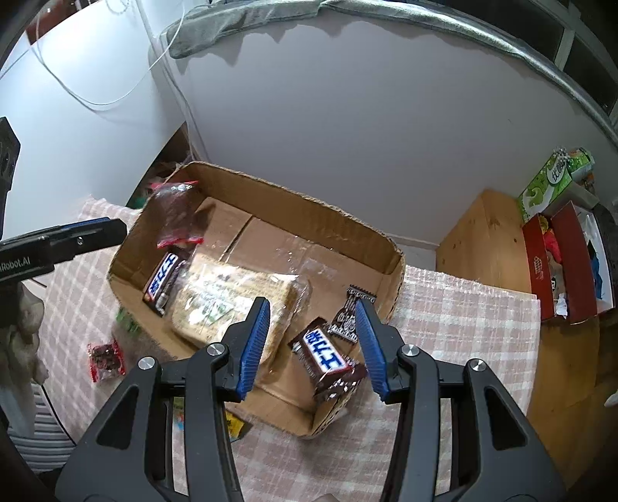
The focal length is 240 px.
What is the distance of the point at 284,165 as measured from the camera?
0.75 metres

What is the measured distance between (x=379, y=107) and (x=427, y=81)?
140 millimetres

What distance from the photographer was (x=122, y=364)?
0.18 m

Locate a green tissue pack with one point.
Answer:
(545,185)

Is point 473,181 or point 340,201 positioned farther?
point 340,201

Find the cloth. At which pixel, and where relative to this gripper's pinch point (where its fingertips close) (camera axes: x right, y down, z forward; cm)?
(464, 309), offset (16.5, 3.4, 8.1)

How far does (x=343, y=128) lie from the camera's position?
0.56 metres

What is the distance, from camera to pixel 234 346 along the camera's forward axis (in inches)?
3.18

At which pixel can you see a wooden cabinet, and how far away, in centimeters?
(483,239), 56.1 centimeters

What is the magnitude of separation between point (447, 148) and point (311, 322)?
57.4 centimetres

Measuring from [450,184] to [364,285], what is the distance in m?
0.59

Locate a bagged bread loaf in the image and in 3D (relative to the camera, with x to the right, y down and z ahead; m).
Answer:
(228, 294), at (-0.071, 0.043, 0.196)

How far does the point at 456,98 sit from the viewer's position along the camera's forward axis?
382 mm

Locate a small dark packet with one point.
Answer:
[350, 315]

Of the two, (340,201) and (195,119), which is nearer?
(195,119)

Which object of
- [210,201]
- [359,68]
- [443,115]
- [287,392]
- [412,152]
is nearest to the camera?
[287,392]

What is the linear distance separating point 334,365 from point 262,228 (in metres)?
0.17

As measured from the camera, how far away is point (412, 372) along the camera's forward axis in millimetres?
66

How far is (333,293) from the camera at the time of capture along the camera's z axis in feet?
0.74

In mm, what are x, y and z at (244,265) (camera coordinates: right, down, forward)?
(-69, 23, 245)

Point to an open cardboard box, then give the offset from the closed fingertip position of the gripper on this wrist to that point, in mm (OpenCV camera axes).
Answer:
[294,201], offset (-15, -76, 86)

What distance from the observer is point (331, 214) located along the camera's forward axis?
0.20 m

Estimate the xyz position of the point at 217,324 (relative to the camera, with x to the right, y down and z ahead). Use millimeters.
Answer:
(-79, 70, 186)
